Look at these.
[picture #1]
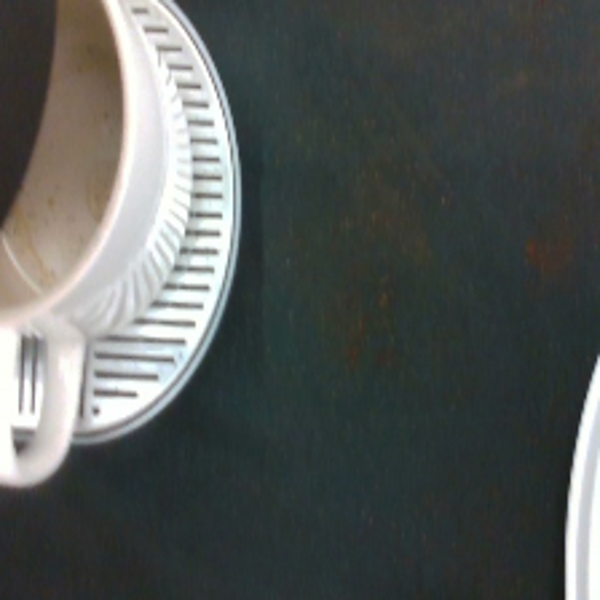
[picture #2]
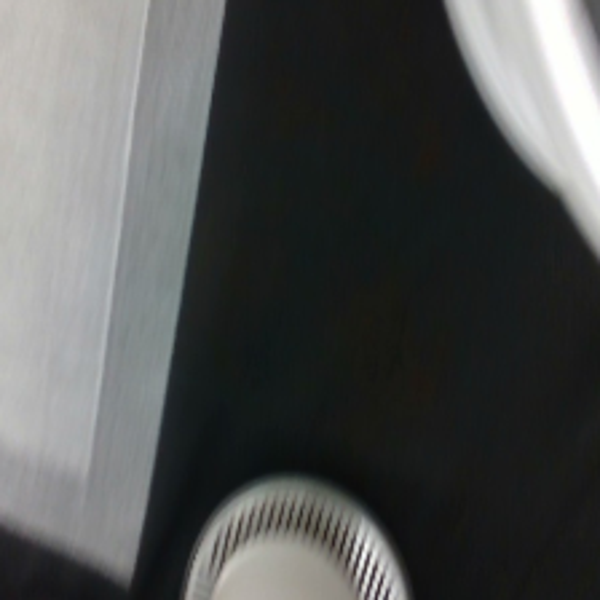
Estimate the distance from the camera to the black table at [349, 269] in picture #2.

It's about 15.5 inches away.

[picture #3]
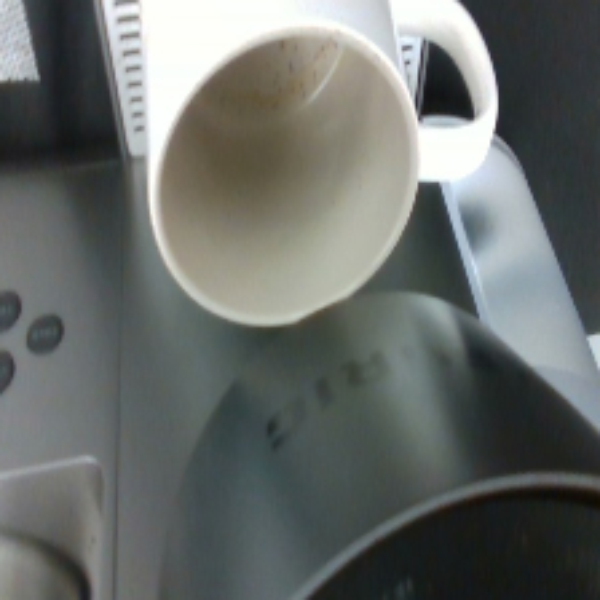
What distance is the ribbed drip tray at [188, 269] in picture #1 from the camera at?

Roughly 12.1 inches from the viewpoint.

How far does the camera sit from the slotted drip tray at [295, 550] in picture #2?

Depth: 15.6 inches.

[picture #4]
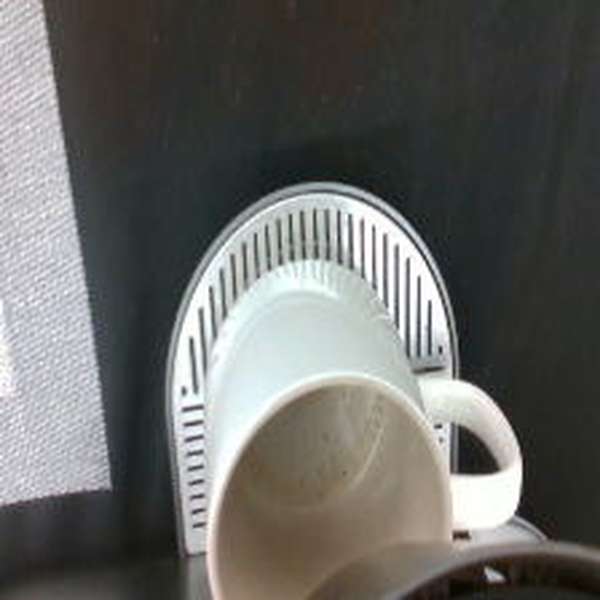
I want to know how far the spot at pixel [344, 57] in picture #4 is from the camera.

Roughly 12.7 inches from the viewpoint.

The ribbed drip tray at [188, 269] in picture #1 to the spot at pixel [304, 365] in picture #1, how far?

Roughly 2.6 inches.

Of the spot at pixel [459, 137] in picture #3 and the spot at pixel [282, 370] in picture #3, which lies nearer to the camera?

The spot at pixel [282, 370] in picture #3, it seems.

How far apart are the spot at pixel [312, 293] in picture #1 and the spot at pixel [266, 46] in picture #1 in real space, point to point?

It comes to 3.4 inches.

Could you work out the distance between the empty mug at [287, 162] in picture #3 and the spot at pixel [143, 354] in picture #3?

Best guess: 3.4 inches.

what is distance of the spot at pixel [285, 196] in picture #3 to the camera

Approximately 11.3 inches.

